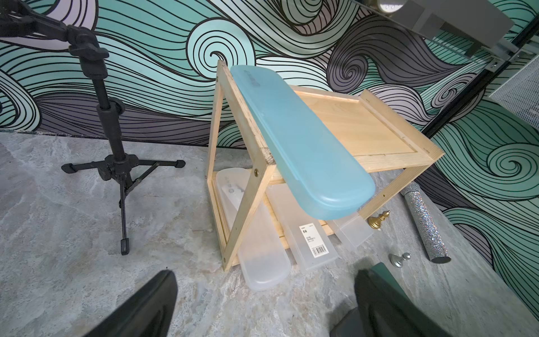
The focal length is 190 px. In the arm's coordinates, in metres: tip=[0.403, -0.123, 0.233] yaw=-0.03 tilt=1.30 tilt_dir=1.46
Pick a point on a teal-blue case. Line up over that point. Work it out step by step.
Teal-blue case: pixel (297, 139)
Going straight down, the gripper lands: below the picture
Gap right in the picture ≈ 0.030 m
Gap up in the picture ≈ 0.119 m
Picture right, in the arm's axes = (cos(yaw), sin(yaw)) = (cos(-0.03), sin(-0.03)) = (1.000, -0.030)
Picture up, in the arm's axes = (-sin(yaw), cos(yaw)) = (0.030, 1.000)
Move = gap right * picture right + gap up * picture up = 0.030 * (1.000, -0.030) + 0.119 * (0.030, 1.000) = (0.034, 0.118) m
Target = tip + move = (0.403, -0.123) + (0.034, 0.118) = (0.437, -0.005) m
Distance to move = sqrt(0.034^2 + 0.118^2) = 0.123 m
Lined up before moving (within 0.02 m)? 0.123 >= 0.02, so no
